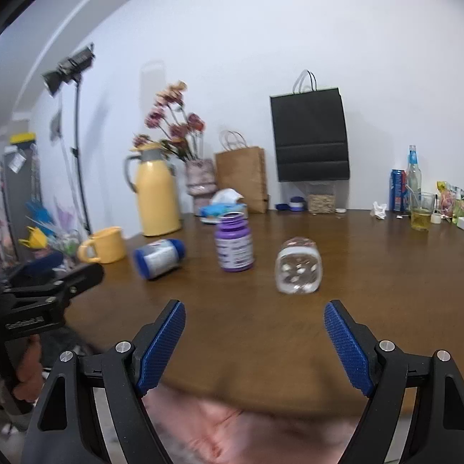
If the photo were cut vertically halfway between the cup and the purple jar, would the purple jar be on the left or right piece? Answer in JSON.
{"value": "right"}
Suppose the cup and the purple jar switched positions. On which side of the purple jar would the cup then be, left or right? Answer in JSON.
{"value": "right"}
